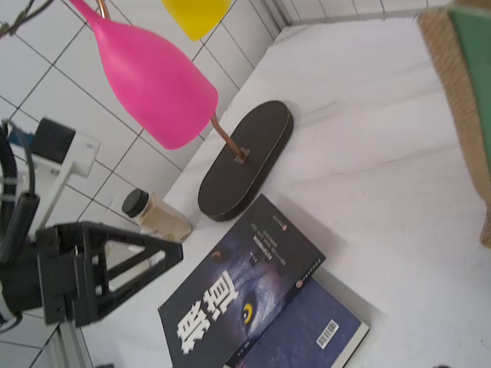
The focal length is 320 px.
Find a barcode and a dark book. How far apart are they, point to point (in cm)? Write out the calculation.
Barcode: at (329, 330), depth ≈ 30.6 cm
Dark book: at (253, 271), depth ≈ 37.3 cm
Gap in the image plane ≈ 8.6 cm
Depth gap = 37.3 - 30.6 = 6.7 cm
Total distance = sqrt(gap in the image plane^2 + depth gap^2) = sqrt(8.6^2 + 6.7^2) = 10.9 cm
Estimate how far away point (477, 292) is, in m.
0.28
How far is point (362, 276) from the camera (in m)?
0.34
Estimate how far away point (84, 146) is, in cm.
26.7
